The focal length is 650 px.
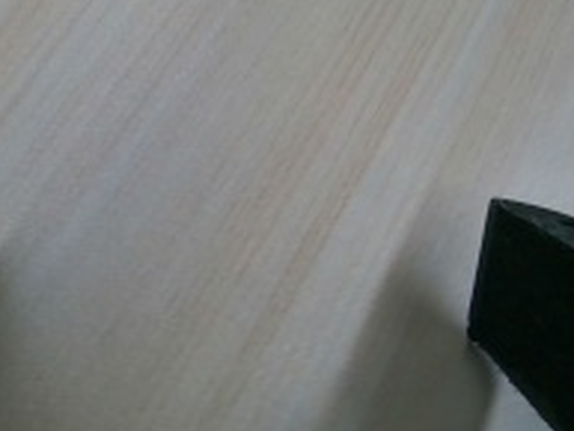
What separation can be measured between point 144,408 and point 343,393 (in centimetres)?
3.2

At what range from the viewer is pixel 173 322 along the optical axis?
105 millimetres

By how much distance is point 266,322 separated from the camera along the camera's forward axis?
108mm

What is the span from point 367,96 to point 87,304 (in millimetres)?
66

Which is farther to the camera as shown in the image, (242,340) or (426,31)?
(426,31)

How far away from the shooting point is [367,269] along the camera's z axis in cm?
11.5

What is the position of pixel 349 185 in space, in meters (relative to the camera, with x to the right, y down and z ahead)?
(0.011, -0.005, 0.120)

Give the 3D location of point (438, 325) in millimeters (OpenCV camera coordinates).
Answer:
(24, 18, 114)

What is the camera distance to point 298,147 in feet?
0.397

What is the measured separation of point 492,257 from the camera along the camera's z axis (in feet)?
0.309

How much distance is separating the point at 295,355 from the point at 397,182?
1.46 inches

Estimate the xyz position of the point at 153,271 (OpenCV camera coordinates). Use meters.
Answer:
(-0.023, 0.010, 0.107)

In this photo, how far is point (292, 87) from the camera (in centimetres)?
12.5

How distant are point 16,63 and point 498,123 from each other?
0.093 m

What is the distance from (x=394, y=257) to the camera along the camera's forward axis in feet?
0.384

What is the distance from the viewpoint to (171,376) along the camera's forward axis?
102mm

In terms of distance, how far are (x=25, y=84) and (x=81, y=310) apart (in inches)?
1.77

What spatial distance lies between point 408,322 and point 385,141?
3.4cm

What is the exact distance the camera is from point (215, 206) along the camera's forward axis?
0.373ft

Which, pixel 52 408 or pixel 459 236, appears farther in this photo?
pixel 459 236

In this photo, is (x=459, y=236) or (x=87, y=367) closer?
(x=87, y=367)
